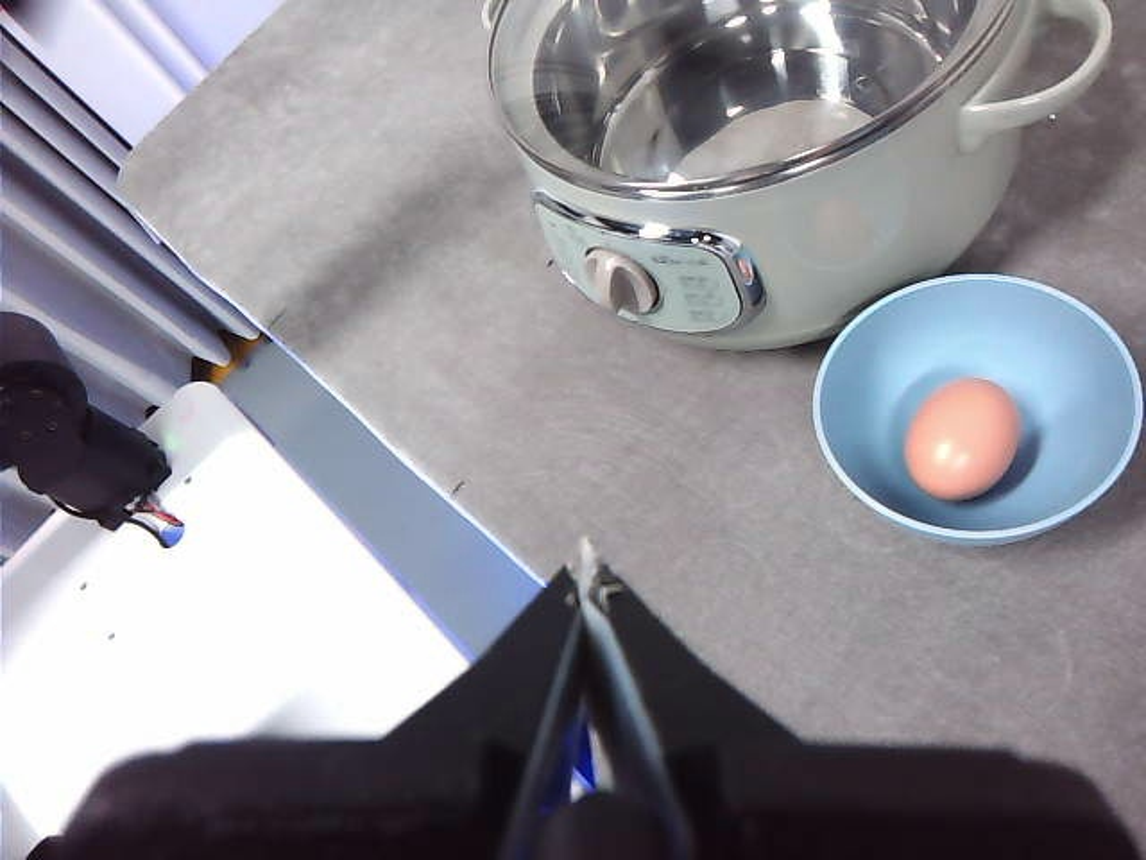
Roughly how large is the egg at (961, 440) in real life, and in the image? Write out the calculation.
Physical size: about 5.4 cm
Edges: (927, 492), (998, 386)
Size in pixels = sqrt((998 - 927)^2 + (492 - 386)^2) = 128 px
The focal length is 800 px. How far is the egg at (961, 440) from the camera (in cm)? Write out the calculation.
Depth = focal length * physical size / size in pixels = 800 * 5.4 / 128 = 33.8 cm
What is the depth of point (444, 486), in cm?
46.2
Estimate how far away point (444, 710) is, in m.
0.084
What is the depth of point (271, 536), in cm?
49.9
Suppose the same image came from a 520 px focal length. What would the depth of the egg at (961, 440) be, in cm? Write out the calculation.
Depth = focal length * physical size / size in pixels = 520 * 5.4 / 128 = 21.9 cm
